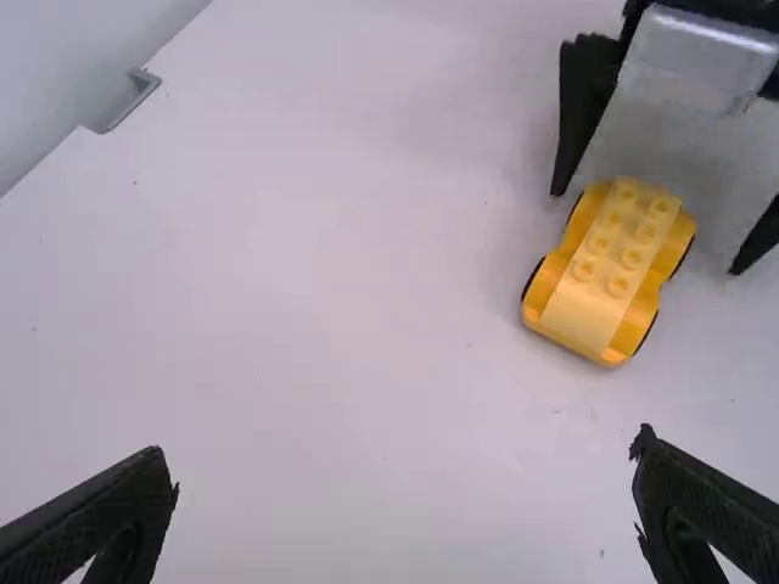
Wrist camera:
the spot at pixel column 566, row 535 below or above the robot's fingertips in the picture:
below
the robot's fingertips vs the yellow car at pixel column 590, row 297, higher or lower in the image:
lower
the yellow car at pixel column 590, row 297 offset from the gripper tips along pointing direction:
11.9 cm
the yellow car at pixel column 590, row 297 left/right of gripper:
right
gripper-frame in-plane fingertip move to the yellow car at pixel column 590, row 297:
right by 8.4 cm, down by 2.0 cm
